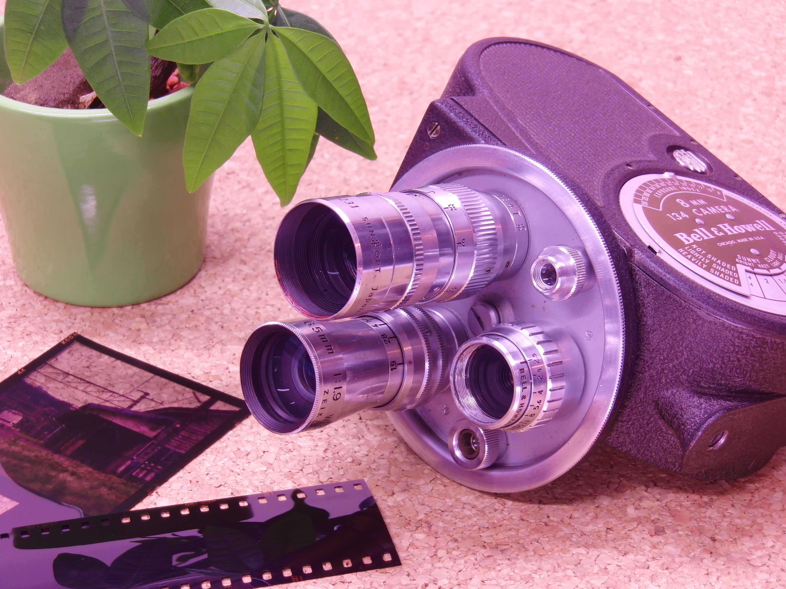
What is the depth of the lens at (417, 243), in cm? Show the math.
Edges: (276, 265), (528, 233)
Actual size ~ 5.8 cm
Size in the image = sqrt((528 - 276)**2 + (265 - 233)**2) = 254 px
Focal length ~ 2040 px
Depth = focal length * actual size / size in the image = 2040 * 5.8 / 254 = 46.6 cm
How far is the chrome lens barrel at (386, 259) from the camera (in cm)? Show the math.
Edges: (274, 264), (528, 234)
Actual size ~ 5.8 cm
Size in the image = sqrt((528 - 274)**2 + (264 - 234)**2) = 256 px
Depth = focal length * actual size / size in the image = 2040 * 5.8 / 256 = 46.2 cm
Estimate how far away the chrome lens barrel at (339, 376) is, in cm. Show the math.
Edges: (240, 365), (466, 339)
Actual size ~ 5.4 cm
Size in the image = sqrt((466 - 240)**2 + (365 - 339)**2) = 227 px
Depth = focal length * actual size / size in the image = 2040 * 5.4 / 227 = 48.5 cm
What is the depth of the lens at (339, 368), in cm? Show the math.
Edges: (241, 365), (466, 338)
Actual size ~ 5.4 cm
Size in the image = sqrt((466 - 241)**2 + (365 - 338)**2) = 227 px
Depth = focal length * actual size / size in the image = 2040 * 5.4 / 227 = 48.5 cm
